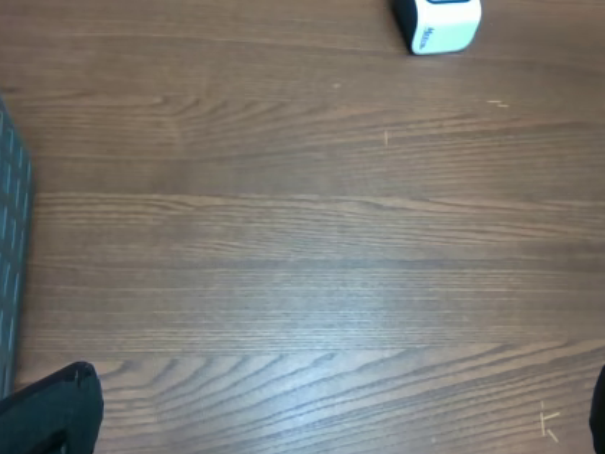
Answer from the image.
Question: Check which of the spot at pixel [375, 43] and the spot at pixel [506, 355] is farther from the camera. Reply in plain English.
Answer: The more distant is the spot at pixel [375, 43].

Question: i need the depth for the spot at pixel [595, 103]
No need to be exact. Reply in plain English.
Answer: About 60cm.

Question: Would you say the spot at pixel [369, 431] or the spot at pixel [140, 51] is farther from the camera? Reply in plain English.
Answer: The spot at pixel [140, 51] is the farther one.

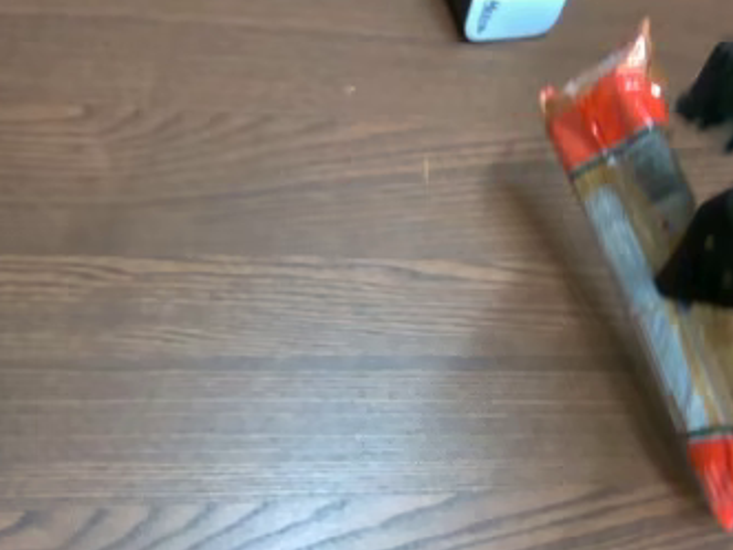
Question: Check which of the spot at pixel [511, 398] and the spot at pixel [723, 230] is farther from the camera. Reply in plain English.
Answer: The more distant is the spot at pixel [511, 398].

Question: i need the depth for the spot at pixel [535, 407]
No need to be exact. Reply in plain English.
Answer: About 48cm.

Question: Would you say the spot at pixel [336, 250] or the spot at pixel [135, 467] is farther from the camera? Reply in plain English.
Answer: The spot at pixel [336, 250] is the farther one.

